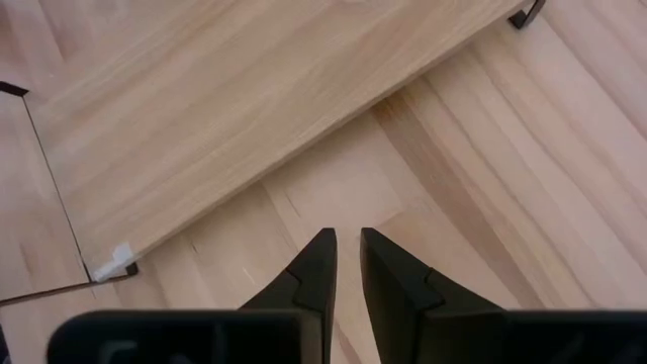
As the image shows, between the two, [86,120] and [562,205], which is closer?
[562,205]

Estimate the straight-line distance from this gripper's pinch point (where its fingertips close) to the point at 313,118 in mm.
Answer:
148

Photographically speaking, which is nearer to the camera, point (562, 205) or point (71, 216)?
point (562, 205)

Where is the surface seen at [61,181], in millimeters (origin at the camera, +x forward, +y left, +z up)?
(291, 234, 3)

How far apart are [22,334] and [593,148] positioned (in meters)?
0.548

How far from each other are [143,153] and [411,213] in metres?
0.226

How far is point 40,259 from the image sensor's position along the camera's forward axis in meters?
0.345

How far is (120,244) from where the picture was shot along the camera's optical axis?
0.269m

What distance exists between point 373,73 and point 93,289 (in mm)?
334

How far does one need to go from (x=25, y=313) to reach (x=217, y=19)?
35.9 cm

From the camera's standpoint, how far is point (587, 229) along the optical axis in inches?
8.97

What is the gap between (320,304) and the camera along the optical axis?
6.0 centimetres

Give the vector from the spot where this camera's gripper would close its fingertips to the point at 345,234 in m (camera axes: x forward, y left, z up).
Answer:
(0.159, -0.008, -0.021)

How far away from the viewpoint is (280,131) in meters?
0.245

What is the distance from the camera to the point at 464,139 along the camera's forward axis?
25.3 cm

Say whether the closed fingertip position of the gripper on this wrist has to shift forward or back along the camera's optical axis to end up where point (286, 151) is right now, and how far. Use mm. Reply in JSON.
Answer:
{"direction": "forward", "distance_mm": 133}

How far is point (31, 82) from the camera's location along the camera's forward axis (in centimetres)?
37.7

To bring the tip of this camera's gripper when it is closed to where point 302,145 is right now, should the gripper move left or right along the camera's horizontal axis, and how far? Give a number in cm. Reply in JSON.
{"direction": "left", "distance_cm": 2.5}

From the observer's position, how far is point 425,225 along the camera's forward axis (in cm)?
25.4

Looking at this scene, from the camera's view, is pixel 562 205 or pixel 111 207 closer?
pixel 562 205

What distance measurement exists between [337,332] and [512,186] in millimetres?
175

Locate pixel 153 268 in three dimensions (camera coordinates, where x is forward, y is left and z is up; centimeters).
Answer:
(30.9, 16.1, -7.9)

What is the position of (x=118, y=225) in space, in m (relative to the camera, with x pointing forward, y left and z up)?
(0.271, 0.170, -0.034)

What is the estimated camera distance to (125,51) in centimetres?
28.9
